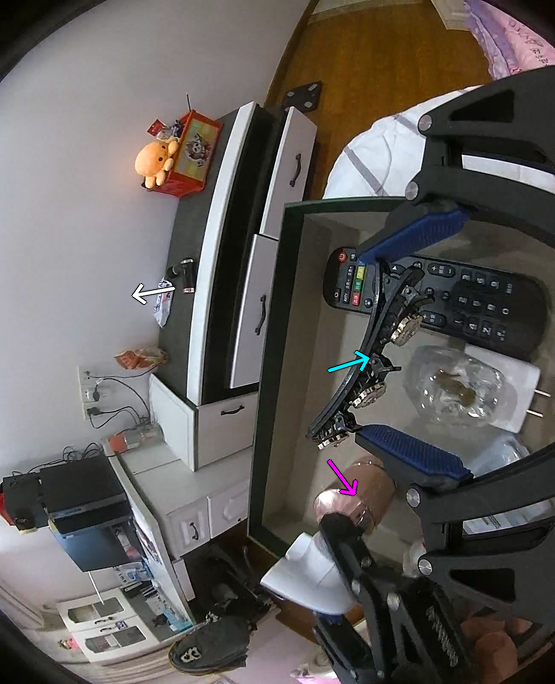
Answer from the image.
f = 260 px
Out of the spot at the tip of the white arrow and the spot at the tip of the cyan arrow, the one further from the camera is the spot at the tip of the white arrow.
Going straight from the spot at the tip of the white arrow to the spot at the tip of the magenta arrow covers 1.112 metres.
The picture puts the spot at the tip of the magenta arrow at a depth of 0.138 metres.
